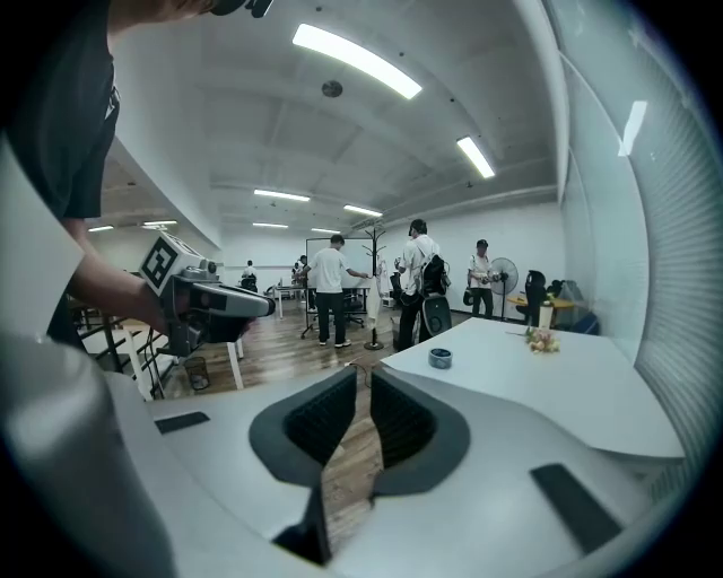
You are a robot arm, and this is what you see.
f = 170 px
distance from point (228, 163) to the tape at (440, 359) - 4.9m
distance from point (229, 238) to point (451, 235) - 7.3m
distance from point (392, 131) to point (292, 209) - 4.3m
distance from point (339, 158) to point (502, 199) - 3.6m
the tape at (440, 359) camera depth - 0.6m
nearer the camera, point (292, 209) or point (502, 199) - point (502, 199)
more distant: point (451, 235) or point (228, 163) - point (451, 235)
